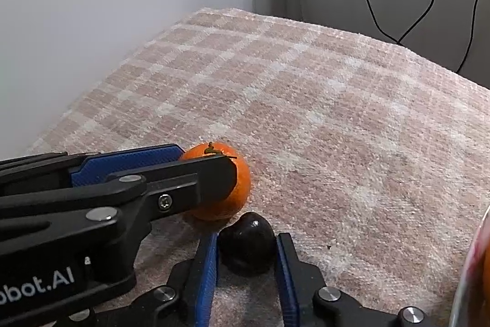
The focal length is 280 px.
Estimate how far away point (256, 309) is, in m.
0.109
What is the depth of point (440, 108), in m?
0.165
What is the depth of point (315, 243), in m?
0.124
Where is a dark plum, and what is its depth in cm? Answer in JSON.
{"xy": [247, 249], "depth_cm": 11.2}
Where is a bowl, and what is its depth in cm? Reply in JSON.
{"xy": [469, 269], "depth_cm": 7.2}
